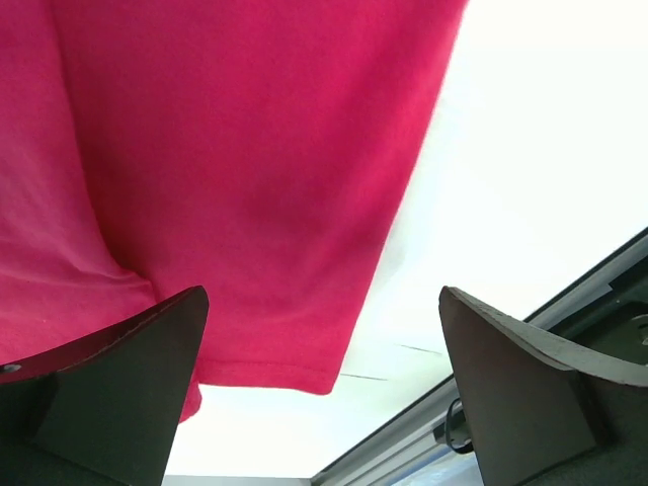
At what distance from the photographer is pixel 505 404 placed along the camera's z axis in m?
0.096

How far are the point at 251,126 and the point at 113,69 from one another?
40mm

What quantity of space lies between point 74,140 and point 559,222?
0.614 ft

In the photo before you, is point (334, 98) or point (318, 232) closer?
point (334, 98)

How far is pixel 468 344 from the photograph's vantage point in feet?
0.398

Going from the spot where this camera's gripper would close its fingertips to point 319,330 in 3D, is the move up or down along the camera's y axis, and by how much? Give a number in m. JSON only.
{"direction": "down", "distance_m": 0.025}

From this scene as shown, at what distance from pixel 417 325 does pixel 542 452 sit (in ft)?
0.460

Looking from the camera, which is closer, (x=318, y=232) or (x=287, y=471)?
(x=318, y=232)

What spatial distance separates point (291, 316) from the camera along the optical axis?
0.638 ft

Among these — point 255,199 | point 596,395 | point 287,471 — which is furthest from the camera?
point 287,471

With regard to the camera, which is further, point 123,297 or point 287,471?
point 287,471

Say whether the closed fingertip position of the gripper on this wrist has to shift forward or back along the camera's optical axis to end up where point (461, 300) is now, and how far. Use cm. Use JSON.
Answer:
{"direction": "back", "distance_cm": 2.2}

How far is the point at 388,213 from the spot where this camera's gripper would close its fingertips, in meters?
0.041

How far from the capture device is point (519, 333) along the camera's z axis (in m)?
0.096

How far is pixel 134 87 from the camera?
111mm

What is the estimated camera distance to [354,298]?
0.191 meters

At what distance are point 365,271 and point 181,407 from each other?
0.092 metres

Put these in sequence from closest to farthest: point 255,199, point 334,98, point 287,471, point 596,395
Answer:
point 596,395 < point 334,98 < point 255,199 < point 287,471

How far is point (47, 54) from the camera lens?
100 mm

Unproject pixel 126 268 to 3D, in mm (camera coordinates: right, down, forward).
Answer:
(-80, 8, 158)

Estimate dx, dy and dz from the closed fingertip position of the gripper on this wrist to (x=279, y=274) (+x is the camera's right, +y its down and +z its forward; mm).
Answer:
(-19, -6, 24)

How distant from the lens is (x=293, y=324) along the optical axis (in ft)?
0.660

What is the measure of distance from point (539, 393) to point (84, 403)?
3.55 inches

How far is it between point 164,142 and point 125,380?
72 millimetres

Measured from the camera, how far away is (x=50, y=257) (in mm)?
145

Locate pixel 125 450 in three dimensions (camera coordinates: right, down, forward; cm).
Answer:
(-4.6, 4.6, 9.0)

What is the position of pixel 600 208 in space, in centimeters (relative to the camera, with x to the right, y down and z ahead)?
(11.8, -1.8, 16.9)
